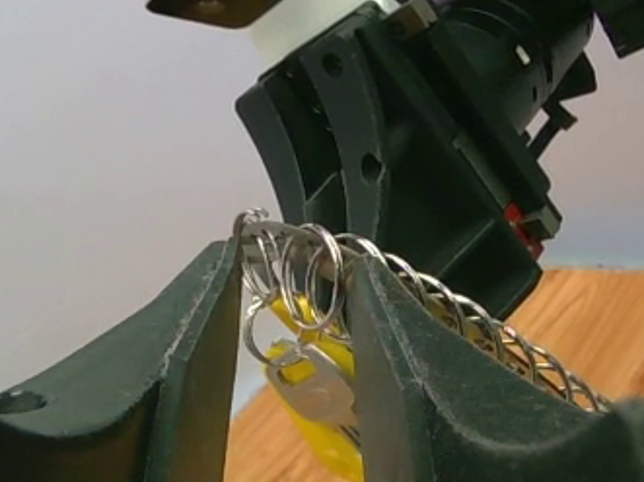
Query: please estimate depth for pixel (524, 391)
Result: Estimated at 0.082 m.
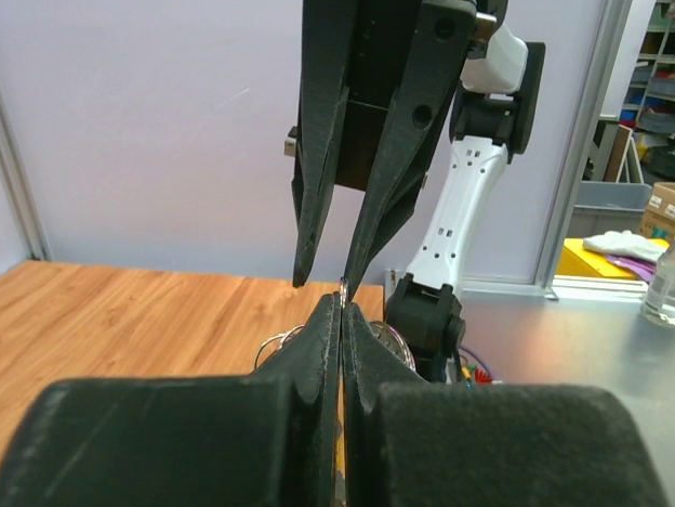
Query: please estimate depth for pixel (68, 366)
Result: Estimated at 0.566 m.
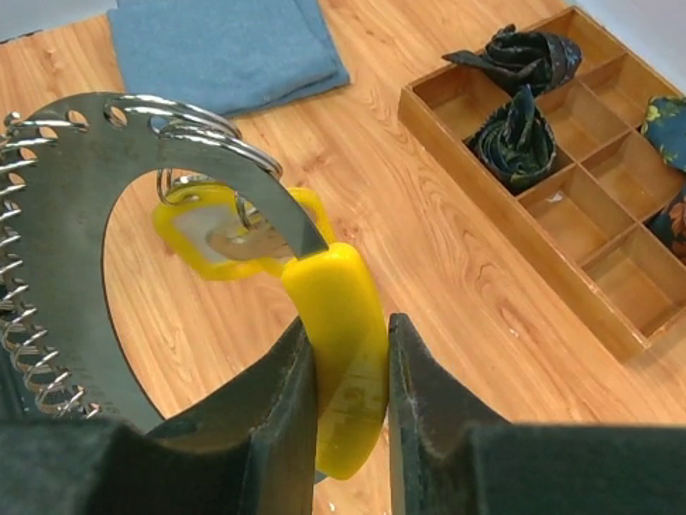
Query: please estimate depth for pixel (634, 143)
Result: Estimated at 0.555 m.
